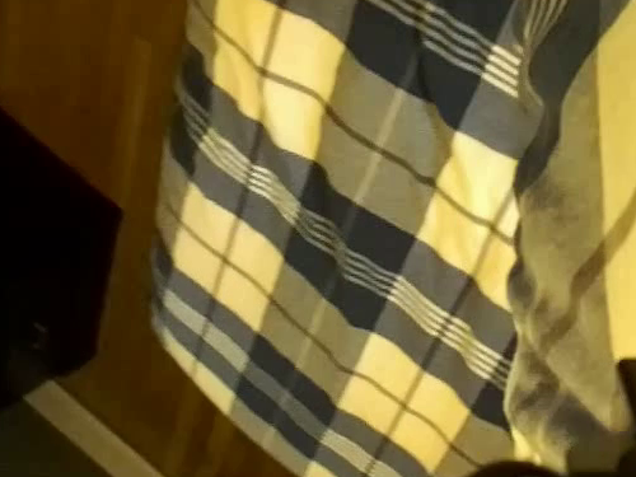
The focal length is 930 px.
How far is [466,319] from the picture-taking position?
3.434 feet

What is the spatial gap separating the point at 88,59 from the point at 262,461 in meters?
1.18

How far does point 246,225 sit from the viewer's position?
1.22 meters

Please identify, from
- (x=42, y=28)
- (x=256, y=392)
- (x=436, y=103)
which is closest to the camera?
(x=436, y=103)

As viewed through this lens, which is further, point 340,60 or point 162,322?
point 162,322

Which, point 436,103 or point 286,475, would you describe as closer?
point 436,103

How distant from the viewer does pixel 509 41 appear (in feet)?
2.78

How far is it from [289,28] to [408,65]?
0.14 m

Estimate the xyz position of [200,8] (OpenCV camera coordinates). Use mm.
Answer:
(-123, -251, 1092)

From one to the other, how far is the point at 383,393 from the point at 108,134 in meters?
1.44

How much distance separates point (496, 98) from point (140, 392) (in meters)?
2.28

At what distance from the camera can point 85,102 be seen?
96.29 inches

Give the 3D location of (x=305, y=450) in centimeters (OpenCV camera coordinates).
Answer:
(-1.7, 31.3, 137.6)

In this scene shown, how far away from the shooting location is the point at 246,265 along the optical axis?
49.43 inches

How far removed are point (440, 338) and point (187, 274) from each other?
41.9 centimetres

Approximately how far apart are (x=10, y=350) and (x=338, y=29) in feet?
6.19

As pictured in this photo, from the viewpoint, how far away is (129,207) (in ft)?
8.34

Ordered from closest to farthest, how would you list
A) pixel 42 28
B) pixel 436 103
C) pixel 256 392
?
pixel 436 103 → pixel 256 392 → pixel 42 28

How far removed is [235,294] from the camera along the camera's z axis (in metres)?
1.30

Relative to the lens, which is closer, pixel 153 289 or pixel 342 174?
pixel 342 174

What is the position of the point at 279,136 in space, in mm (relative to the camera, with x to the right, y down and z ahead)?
(-41, -115, 1103)

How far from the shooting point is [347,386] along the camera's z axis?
4.047 feet

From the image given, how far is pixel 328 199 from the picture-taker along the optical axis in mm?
1099
